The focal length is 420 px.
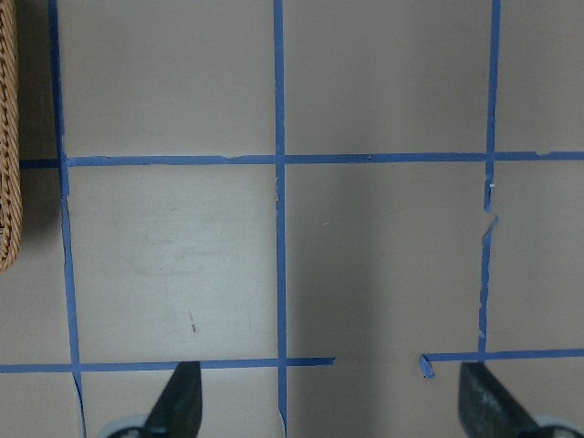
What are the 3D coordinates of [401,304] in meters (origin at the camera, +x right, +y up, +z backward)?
(0.126, -0.099, -0.501)

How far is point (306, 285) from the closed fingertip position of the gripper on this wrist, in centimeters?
33.4

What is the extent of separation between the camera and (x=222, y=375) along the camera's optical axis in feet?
1.646

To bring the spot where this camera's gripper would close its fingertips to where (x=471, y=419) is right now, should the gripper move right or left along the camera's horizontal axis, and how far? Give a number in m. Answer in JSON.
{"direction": "right", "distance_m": 0.044}

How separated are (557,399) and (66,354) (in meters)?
0.597

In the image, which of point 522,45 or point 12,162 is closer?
point 12,162

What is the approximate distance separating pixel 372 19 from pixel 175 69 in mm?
222

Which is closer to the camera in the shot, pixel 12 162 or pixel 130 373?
pixel 12 162

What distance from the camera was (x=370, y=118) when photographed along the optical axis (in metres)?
0.475

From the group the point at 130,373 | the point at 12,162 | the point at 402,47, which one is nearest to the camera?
the point at 12,162

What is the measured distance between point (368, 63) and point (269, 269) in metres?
0.257

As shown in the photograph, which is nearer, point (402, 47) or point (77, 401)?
point (402, 47)

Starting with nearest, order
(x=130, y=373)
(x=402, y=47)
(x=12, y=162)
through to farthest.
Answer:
(x=12, y=162), (x=402, y=47), (x=130, y=373)

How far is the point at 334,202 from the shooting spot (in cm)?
48.4

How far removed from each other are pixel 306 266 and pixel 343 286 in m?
0.050

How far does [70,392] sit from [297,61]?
0.464 metres

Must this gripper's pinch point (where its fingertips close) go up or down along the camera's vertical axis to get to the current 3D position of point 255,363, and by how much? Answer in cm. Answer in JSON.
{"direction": "down", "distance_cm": 11.2}

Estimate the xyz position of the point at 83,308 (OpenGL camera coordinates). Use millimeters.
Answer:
(-242, -101, -486)

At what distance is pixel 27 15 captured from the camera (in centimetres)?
44.7

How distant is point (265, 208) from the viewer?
482 mm

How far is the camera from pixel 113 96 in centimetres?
46.1

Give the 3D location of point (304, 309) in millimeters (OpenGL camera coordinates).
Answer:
(12, -105, -497)

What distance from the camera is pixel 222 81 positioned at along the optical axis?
0.464m

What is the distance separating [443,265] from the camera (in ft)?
1.632

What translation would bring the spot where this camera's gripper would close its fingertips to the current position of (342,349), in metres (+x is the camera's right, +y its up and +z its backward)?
(0.045, -0.095, -0.344)

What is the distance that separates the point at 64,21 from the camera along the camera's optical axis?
44.9 centimetres
